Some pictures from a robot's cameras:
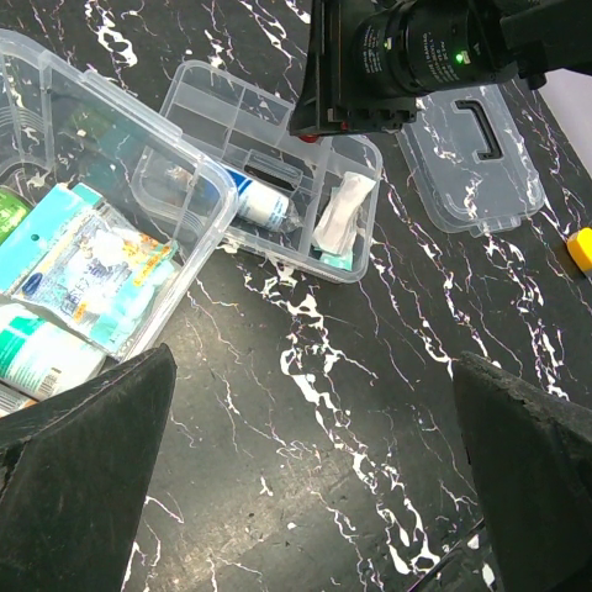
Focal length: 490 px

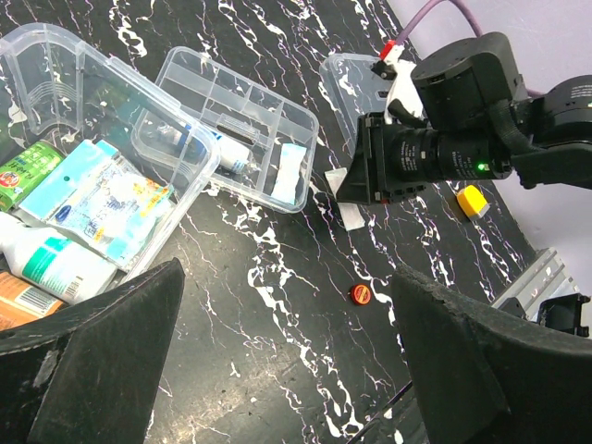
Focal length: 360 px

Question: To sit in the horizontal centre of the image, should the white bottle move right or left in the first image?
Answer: right

